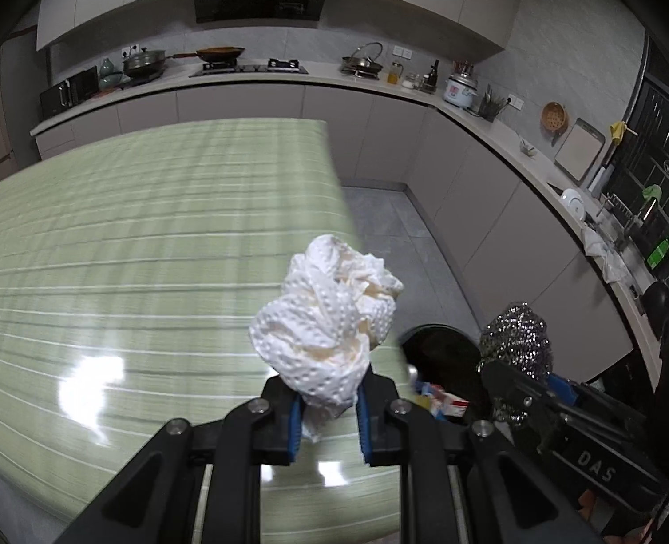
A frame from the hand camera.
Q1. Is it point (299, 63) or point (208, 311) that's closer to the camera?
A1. point (208, 311)

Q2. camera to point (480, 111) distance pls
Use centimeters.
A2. 160.2cm

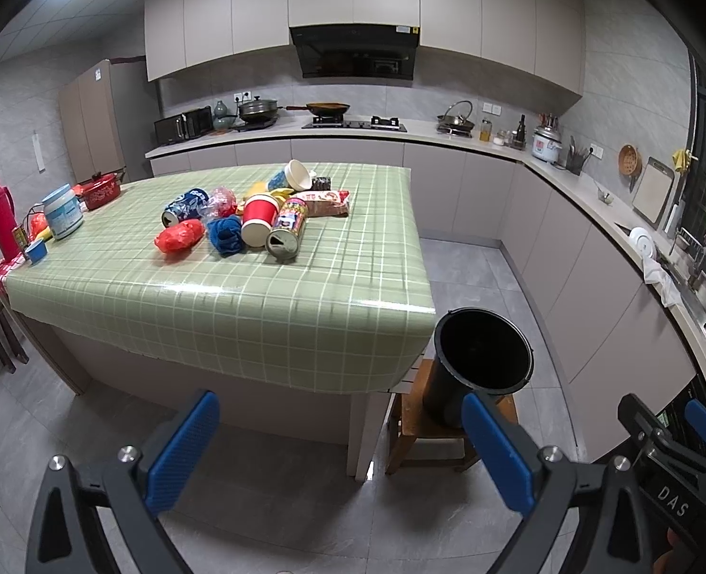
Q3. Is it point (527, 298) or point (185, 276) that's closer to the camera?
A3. point (185, 276)

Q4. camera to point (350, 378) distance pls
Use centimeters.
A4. 38.1cm

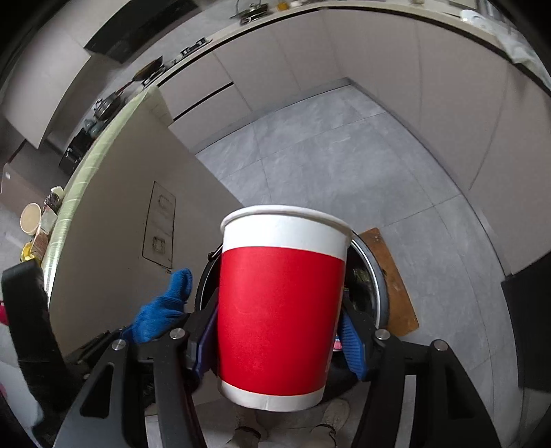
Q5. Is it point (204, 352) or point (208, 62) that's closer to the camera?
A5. point (204, 352)

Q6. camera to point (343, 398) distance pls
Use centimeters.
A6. 63.9cm

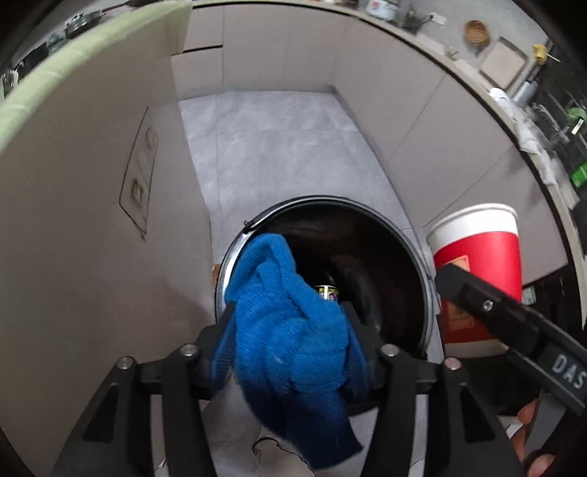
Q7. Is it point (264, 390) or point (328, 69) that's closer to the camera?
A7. point (264, 390)

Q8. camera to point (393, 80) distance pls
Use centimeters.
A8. 84.2cm

